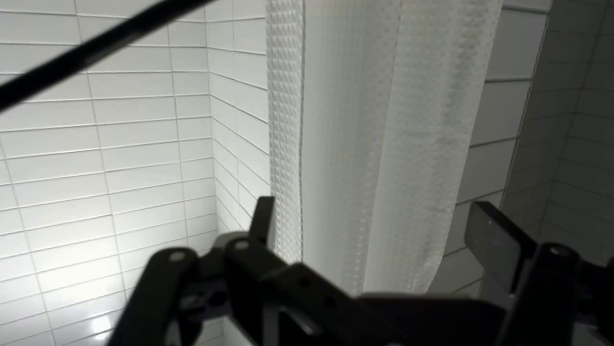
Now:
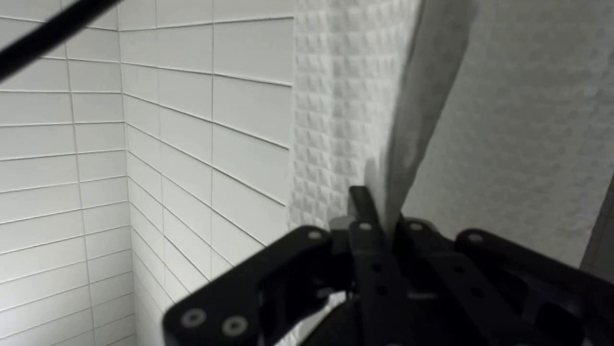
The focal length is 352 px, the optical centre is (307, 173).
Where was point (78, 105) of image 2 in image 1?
[179, 105]
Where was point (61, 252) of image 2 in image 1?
[168, 212]
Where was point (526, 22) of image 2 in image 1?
[399, 106]
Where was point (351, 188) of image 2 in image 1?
moved
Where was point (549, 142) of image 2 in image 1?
[416, 164]
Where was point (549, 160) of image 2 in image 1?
[416, 173]
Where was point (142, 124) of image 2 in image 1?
[223, 119]
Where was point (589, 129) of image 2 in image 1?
[434, 159]
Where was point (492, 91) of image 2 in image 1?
[391, 136]
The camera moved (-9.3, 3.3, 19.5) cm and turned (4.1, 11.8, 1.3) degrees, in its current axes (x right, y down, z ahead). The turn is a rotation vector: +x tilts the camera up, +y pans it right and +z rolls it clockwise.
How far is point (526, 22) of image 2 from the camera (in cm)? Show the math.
Match in image 1: (399, 106)
Lens distortion: small
Without the rotation = (399, 106) rotated by (-4.1, -11.8, -1.3) degrees = (323, 132)
Disparity in x = 323 - 526 = -203 px
Pixels from centre = 323 - 307 = 16 px
Depth = (focal length × move right - pixels from centre × move ahead) / disparity = (352 × (-9.3) - 16 × 19.5) / (-203) = (-3273.6 - 312) / (-203) = -3585.6 / (-203) = 17.7 cm
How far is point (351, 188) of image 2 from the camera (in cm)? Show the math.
Match in image 1: it moved, so can't triangulate
Depth ≈ 16.4 cm
